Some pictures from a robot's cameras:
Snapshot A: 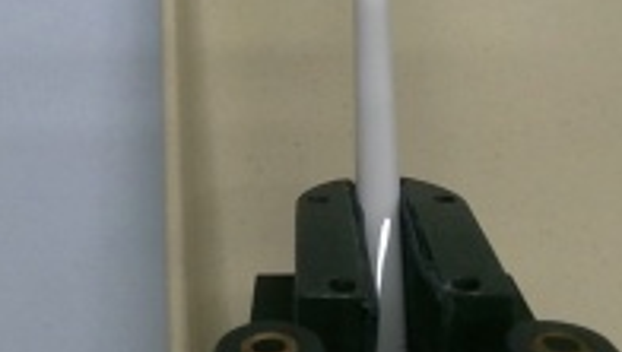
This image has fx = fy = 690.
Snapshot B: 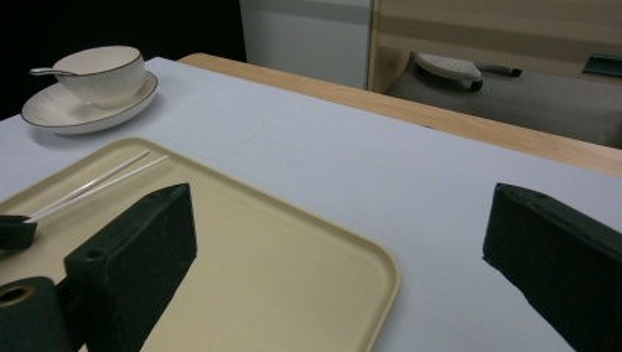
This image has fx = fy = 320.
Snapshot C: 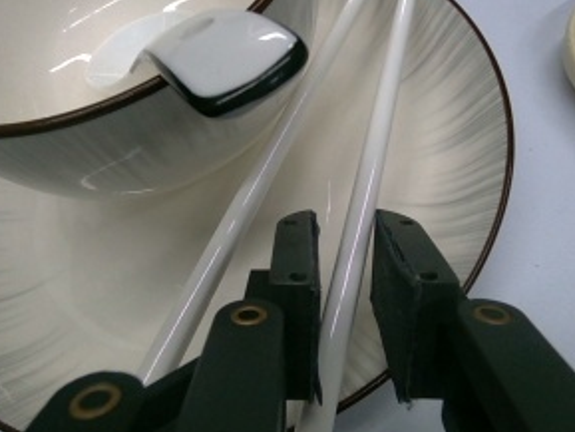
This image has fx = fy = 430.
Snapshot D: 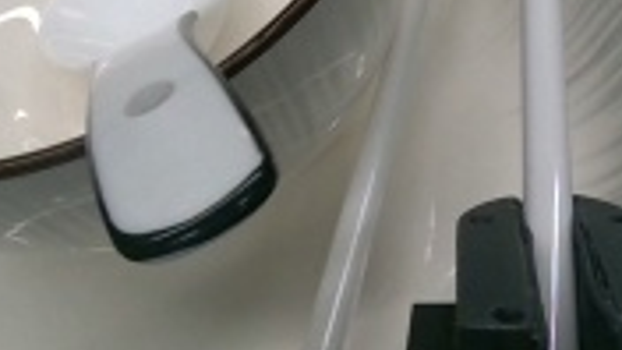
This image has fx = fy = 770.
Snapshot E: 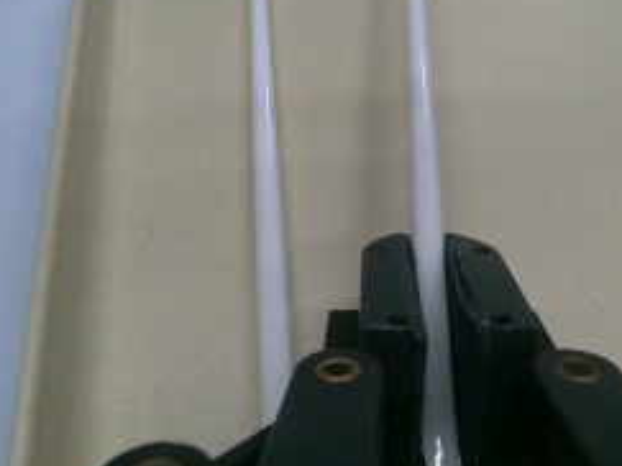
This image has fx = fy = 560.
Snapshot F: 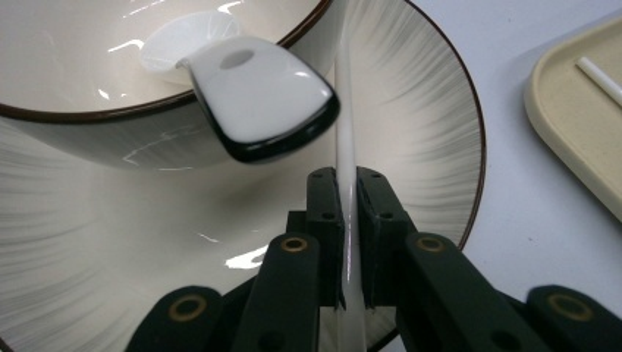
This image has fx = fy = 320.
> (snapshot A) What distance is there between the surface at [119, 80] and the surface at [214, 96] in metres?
0.021
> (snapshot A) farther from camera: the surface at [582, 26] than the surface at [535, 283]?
Yes.
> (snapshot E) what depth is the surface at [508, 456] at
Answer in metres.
0.073
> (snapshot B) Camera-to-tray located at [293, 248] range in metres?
0.275
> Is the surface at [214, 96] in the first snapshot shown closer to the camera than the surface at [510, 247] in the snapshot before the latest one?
No.
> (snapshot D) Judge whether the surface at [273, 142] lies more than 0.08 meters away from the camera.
Yes.
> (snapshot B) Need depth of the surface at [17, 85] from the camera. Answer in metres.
0.942
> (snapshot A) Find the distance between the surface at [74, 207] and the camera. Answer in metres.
0.127
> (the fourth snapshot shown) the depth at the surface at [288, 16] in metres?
0.108
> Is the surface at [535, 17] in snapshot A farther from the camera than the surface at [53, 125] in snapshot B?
No.
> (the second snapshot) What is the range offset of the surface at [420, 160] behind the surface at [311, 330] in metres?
0.140
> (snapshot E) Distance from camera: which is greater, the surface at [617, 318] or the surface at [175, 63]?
surface at [175, 63]
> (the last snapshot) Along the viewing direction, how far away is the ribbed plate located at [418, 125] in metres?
0.128
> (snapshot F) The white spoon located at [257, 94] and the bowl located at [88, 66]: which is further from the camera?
bowl
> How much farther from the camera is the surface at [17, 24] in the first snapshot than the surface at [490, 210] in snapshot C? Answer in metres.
0.045
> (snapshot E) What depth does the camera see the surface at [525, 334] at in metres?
0.070
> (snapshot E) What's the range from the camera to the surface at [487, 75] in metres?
0.151
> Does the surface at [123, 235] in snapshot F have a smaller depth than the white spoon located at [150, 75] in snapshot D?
No.
